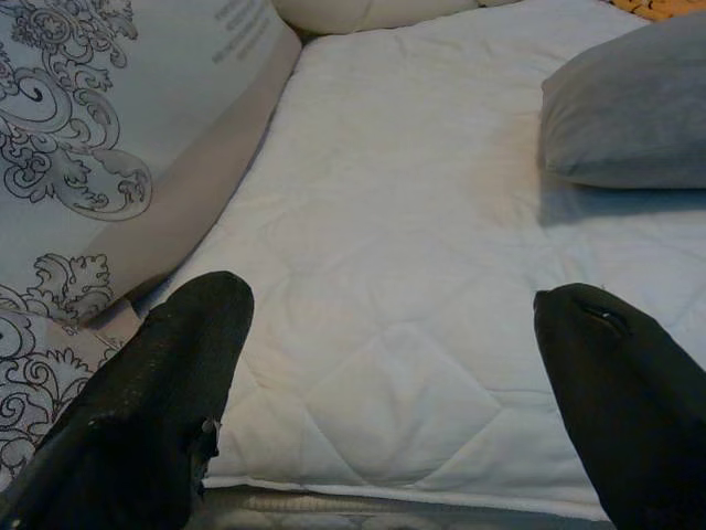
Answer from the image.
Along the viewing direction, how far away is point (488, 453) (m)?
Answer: 0.334 m
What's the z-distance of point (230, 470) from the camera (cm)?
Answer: 35.6 cm
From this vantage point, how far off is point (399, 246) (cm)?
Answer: 46.1 cm
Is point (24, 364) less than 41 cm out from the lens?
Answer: Yes
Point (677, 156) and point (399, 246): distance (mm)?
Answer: 256 mm
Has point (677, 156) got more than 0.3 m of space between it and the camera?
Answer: Yes
